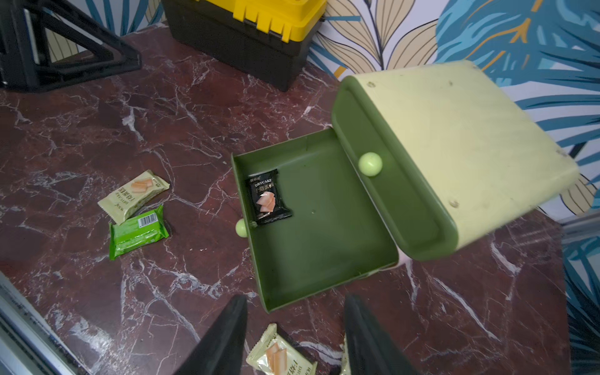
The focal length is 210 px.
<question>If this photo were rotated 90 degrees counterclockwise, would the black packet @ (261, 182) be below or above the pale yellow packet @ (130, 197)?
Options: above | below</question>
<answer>above</answer>
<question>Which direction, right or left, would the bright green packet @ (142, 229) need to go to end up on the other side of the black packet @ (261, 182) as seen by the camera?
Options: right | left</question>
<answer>right</answer>
